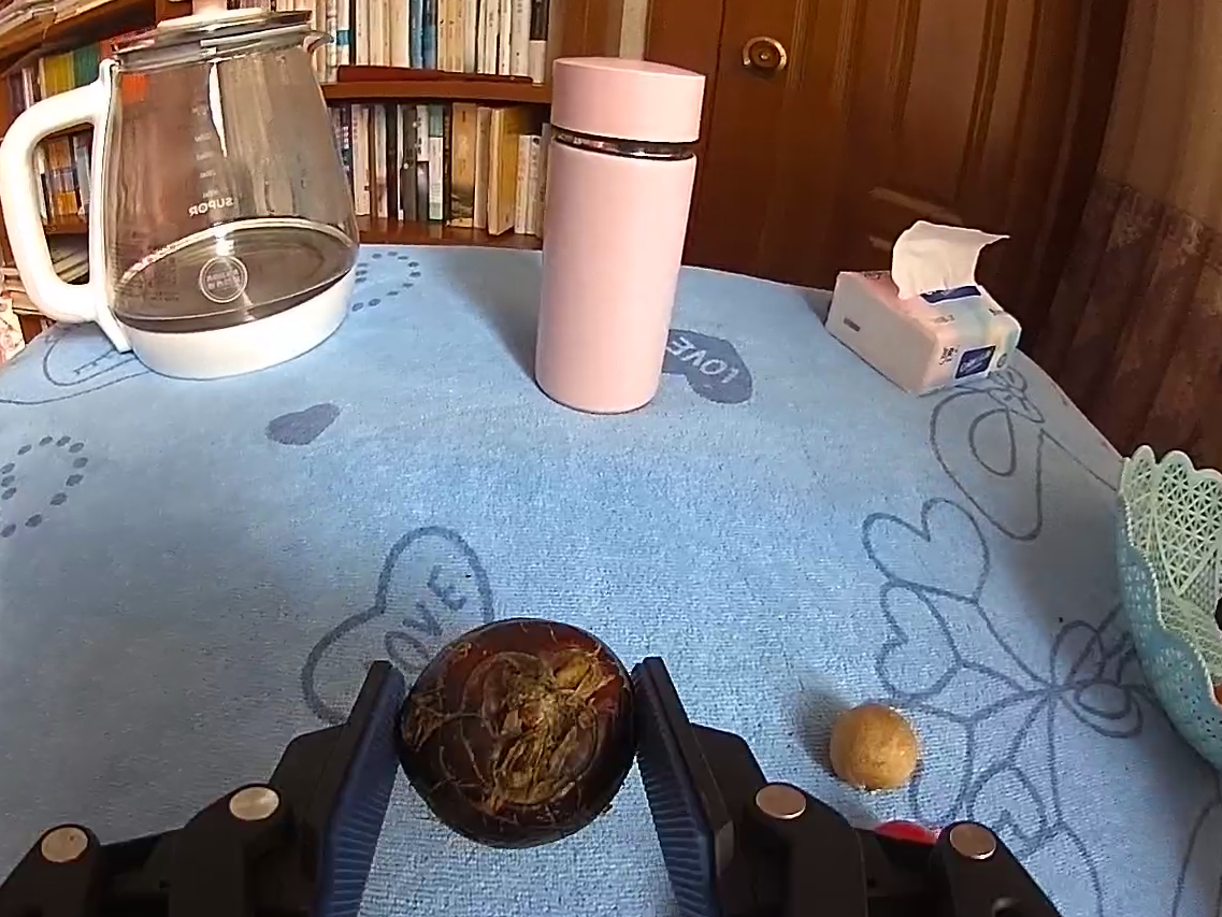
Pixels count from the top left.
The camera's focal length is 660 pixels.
(1) Which object, the dark round fruit at (x=514, y=727) or the small tan fruit at (x=873, y=750), has the smaller real-world dimensions?
Solution: small tan fruit
(2) Would getting the small tan fruit at (x=873, y=750) to the tissue pack involve moving it closer to the camera or farther from the camera?
Solution: farther
(3) How must the tissue pack at (x=926, y=324) translate in the camera frame (left/right, up/down, forward/back) to arrive where the dark round fruit at (x=514, y=727) is? Measure in centimeters. Use signs: + is right and down and forward.
Solution: -24.8, 14.5, -23.3
(4) With respect to the picture, does the small tan fruit at (x=873, y=750) head down or up to reach the tissue pack?
Solution: up
(5) Would the small tan fruit at (x=873, y=750) have to shift to the right or to the left to be centred horizontally in the shot?
Solution: left
